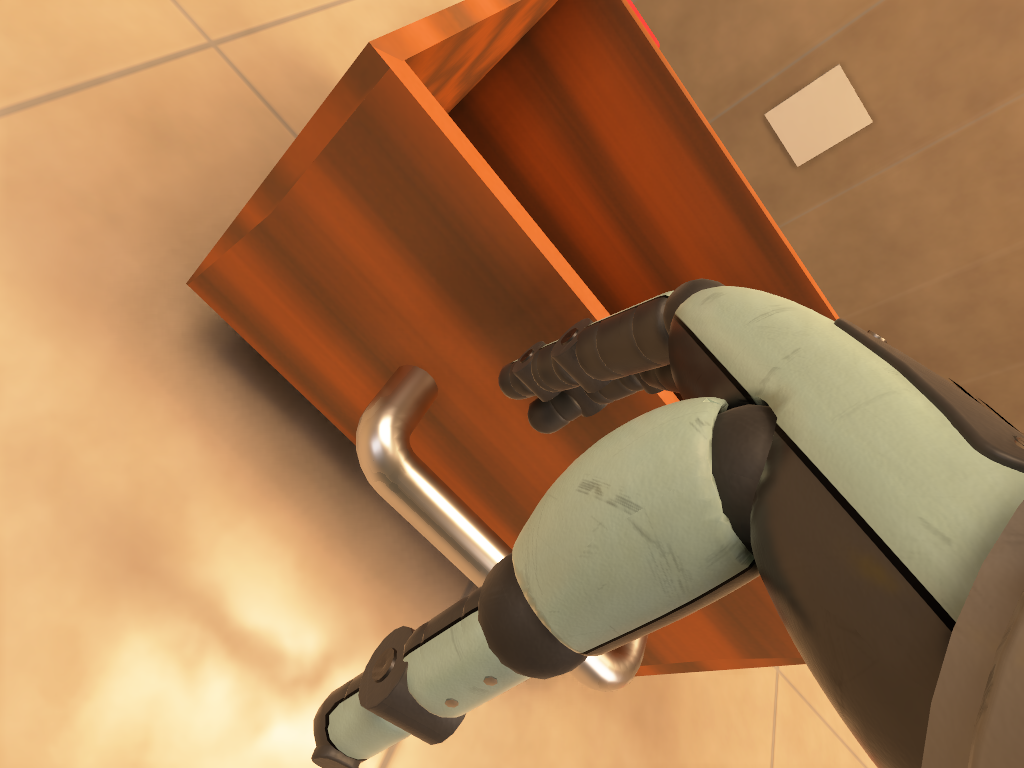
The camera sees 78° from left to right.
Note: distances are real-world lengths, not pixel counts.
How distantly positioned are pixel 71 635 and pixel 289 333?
0.13 m

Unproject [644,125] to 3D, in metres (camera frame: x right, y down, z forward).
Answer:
(0.076, -0.148, 0.361)

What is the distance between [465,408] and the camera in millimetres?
244

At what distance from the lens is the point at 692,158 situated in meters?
0.36

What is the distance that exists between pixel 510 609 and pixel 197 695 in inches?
8.05

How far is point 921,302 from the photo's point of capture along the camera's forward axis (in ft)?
4.90

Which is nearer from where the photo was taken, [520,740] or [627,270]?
[520,740]

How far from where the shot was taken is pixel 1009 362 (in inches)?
59.30

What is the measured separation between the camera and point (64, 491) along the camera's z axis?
22.9cm

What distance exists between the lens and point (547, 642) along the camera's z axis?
0.287ft

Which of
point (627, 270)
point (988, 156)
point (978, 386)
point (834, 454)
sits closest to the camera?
point (834, 454)

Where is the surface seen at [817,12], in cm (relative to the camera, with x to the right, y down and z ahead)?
(59.3, -72.1, 122.8)

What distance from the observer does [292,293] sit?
23.9cm

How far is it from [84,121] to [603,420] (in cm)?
26.7

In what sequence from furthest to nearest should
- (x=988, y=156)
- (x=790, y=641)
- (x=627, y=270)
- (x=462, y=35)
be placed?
(x=988, y=156) > (x=627, y=270) > (x=790, y=641) > (x=462, y=35)

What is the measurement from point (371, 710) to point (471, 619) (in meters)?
0.02

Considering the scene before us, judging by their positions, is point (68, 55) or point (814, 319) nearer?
point (814, 319)

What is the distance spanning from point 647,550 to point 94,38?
36.4cm

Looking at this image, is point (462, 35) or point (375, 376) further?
point (375, 376)

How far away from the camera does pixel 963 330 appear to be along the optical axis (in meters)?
1.50

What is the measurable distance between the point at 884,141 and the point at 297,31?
1326mm

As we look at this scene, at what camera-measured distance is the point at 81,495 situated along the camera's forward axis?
0.762 ft

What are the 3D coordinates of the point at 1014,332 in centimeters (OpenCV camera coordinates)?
(116.1, -11.9, 146.1)
